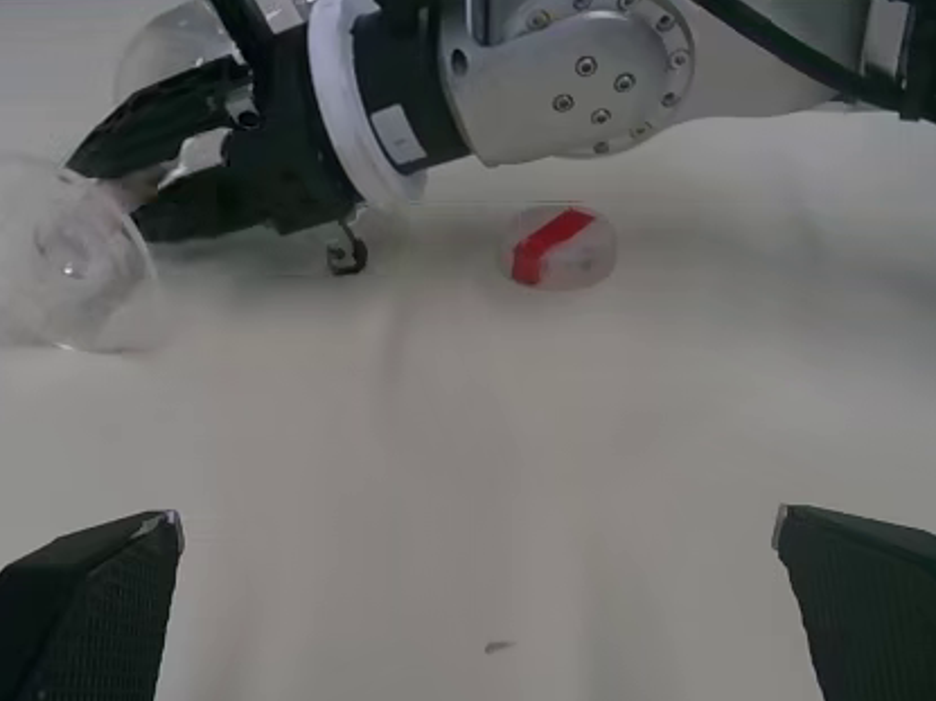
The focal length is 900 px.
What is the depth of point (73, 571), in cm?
7.6
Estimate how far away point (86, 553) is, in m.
0.081
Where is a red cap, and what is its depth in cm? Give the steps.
Pixel: (549, 240)
Edges: (510, 247), (616, 247)
Size in pixels = 616 − 510 = 106 px
True size ≈ 3.7 cm
Distance from the camera = focal length × true size ÷ size in pixels = 900 × 3.7 ÷ 106 = 31.4 cm
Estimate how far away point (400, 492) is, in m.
0.234
